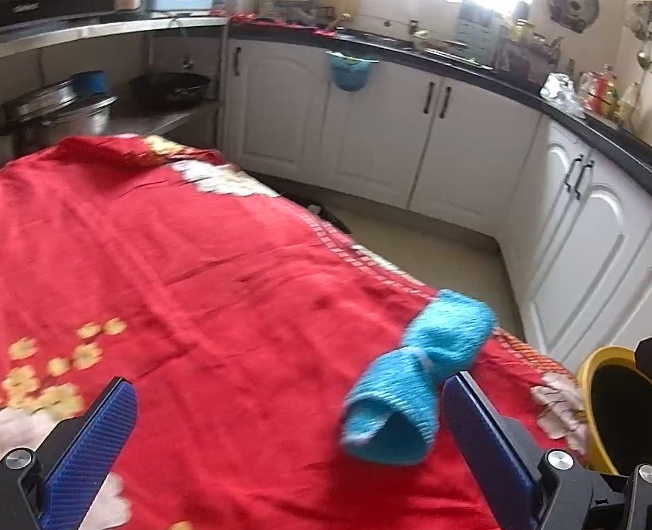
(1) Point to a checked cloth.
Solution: checked cloth not found
(2) The surface at (306, 58) — depth, in millimetres? Number only.
Solution: 1284
(3) The red floral cloth at (139, 270) or the surface at (409, 452), which one's closer?
Solution: surface at (409, 452)
